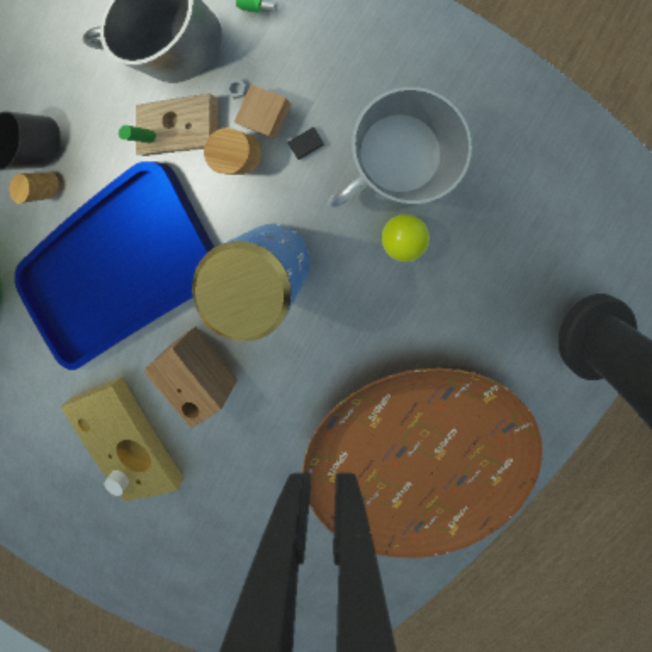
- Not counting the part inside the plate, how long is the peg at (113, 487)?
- 1.8 cm.
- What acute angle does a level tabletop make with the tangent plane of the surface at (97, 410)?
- 0 deg.
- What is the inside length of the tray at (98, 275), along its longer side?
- 20.9 cm.
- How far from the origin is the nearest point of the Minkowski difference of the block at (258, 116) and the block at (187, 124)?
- 2.3 cm.
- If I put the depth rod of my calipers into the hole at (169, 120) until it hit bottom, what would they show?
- 1.3 cm.
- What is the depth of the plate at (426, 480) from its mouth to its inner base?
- 2.5 cm.
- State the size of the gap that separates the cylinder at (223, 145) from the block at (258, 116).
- 0.5 cm.
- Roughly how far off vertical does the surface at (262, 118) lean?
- 90 deg.
